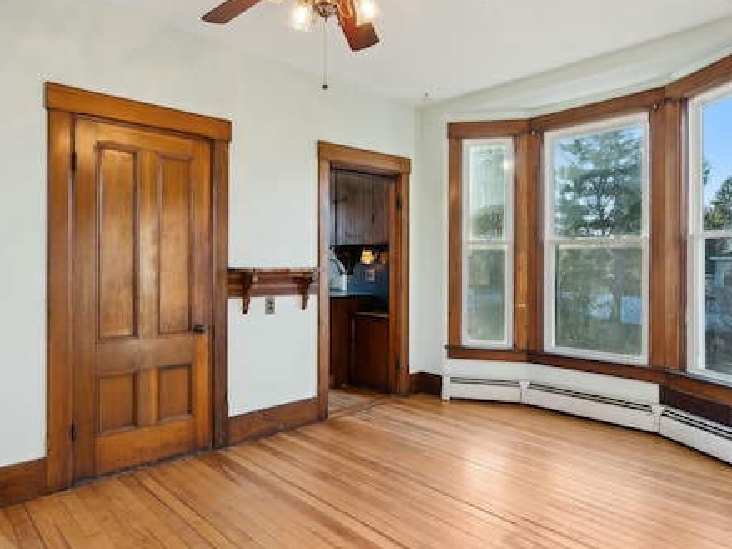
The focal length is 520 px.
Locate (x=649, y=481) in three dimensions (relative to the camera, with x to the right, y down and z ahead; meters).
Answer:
(1.70, 1.24, 3.16)

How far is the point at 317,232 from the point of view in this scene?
4264 millimetres

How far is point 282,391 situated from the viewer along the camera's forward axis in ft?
13.2

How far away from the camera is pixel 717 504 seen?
2.87 m

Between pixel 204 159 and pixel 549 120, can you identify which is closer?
pixel 204 159

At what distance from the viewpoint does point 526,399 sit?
15.5 ft

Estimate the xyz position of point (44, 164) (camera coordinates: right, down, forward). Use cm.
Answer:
(-180, -61, 287)

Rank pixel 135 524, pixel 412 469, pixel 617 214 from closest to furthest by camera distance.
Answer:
pixel 135 524 < pixel 412 469 < pixel 617 214

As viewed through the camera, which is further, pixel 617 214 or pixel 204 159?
pixel 617 214

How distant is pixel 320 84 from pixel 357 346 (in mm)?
2676

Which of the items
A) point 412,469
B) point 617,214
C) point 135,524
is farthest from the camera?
point 617,214

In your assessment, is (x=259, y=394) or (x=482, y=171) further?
(x=482, y=171)

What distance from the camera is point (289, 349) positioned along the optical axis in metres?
4.08

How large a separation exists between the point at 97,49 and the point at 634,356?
4437 mm

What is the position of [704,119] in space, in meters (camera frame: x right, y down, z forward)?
(2.42, -1.11, 3.75)

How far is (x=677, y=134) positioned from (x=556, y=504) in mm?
2824

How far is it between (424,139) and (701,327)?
2.87 meters

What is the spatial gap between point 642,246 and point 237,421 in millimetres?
3425

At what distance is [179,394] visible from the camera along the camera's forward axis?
11.4 feet

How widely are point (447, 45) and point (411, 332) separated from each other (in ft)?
8.70

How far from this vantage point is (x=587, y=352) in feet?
14.8

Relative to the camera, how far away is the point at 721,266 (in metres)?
3.67

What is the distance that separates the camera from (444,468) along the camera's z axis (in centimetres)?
335
